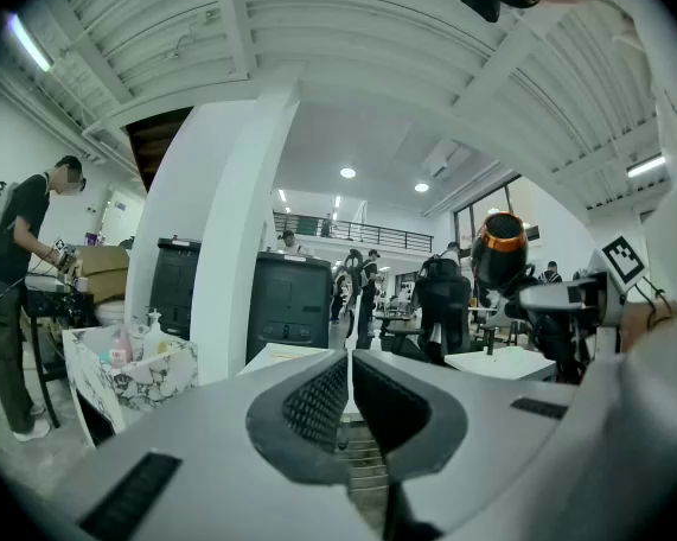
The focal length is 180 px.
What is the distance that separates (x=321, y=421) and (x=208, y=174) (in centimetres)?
201.8

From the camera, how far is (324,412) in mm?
82

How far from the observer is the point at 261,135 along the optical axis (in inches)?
33.54

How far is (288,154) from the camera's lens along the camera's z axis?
5042 millimetres

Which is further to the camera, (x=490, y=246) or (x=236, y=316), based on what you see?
(x=236, y=316)

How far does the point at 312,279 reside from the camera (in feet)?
3.816

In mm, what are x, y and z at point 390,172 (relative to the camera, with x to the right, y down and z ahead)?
(1800, -3416, 5549)

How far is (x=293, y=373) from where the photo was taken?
0.078 meters

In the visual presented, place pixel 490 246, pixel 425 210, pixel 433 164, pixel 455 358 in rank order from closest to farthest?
pixel 490 246 < pixel 455 358 < pixel 433 164 < pixel 425 210

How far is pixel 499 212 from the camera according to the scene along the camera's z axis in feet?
0.592

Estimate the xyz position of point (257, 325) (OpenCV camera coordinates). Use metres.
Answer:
(-0.496, 0.342, 1.042)

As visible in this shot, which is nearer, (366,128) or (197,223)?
(197,223)

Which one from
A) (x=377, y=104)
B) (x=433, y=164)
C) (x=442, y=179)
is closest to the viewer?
(x=377, y=104)

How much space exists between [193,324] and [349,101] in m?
1.972

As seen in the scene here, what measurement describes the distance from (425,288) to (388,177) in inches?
223.14

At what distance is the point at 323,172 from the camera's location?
576.7 cm

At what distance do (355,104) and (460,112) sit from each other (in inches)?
41.15

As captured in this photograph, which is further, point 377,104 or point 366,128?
point 366,128

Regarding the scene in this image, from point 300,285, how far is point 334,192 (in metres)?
6.056

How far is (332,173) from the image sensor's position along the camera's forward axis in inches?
228.29

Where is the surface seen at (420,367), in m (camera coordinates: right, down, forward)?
(0.040, 0.049, 0.079)

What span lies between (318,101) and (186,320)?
2.016 meters

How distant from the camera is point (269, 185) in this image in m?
1.044
